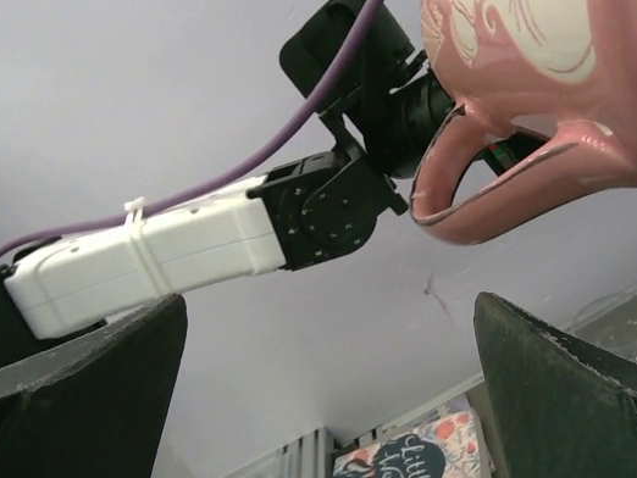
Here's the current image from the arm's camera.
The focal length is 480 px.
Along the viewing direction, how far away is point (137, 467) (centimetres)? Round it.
11 centimetres

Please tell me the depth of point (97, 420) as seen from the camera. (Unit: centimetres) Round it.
10 centimetres

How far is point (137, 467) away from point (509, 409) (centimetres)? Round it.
9 centimetres

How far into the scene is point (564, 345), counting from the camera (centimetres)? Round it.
10 centimetres

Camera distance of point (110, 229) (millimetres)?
330 millimetres

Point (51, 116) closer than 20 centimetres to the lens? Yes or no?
No

